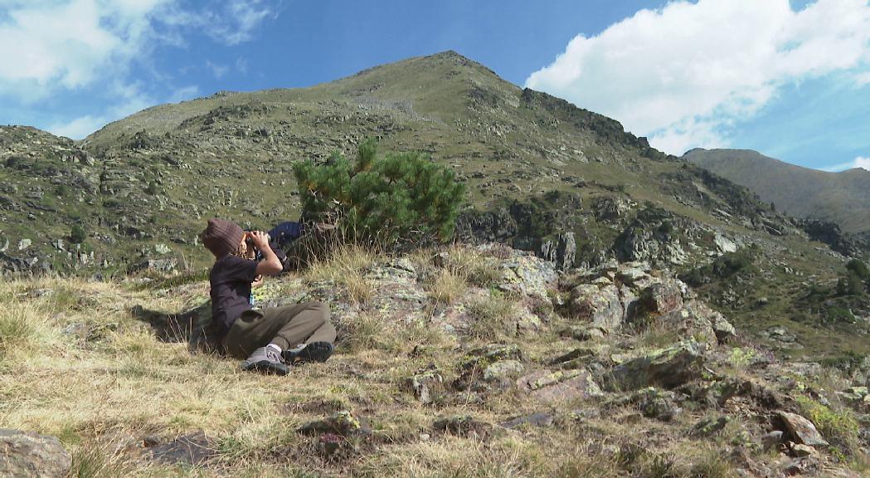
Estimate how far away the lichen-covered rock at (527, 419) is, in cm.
325.6
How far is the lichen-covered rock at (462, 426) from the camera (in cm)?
306.1
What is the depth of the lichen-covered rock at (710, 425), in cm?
306.8
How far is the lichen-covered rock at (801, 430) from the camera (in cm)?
315.2
